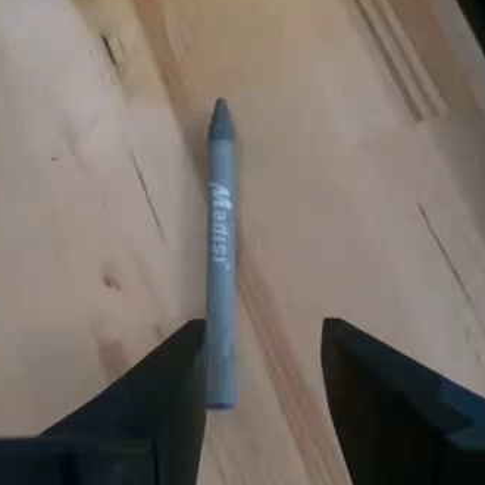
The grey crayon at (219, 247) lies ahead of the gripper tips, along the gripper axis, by 3 cm.
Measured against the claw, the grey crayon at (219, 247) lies left.
